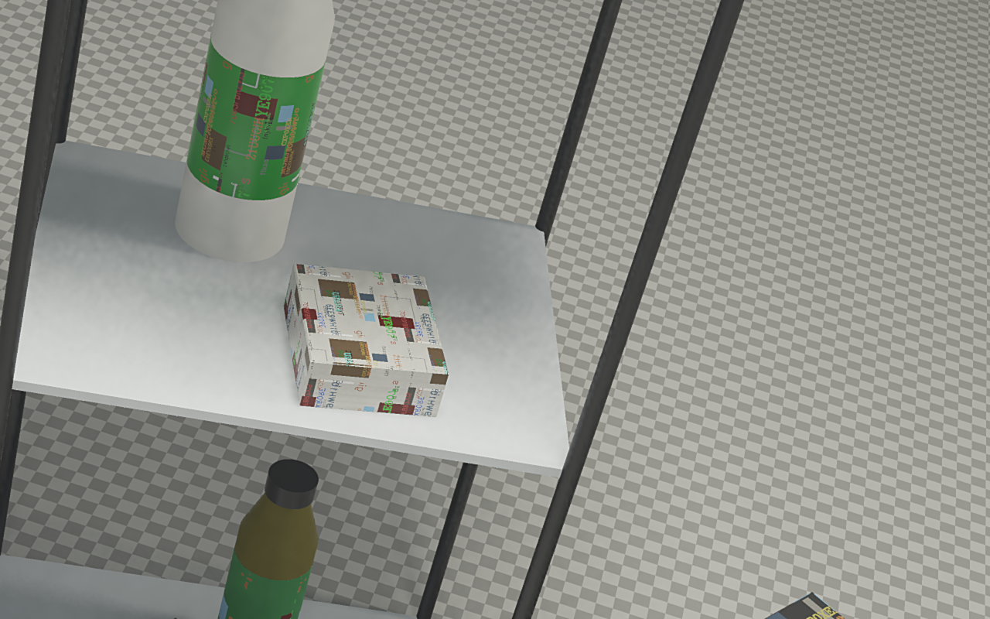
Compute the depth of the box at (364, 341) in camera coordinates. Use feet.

3.6 ft

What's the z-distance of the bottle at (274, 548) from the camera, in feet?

4.3 ft

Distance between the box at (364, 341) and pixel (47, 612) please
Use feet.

1.3 ft

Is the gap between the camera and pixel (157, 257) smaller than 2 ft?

nope

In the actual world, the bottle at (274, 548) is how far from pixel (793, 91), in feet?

3.5 ft

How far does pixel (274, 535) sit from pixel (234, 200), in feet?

0.8 ft

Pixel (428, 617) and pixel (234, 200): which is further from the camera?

pixel (428, 617)

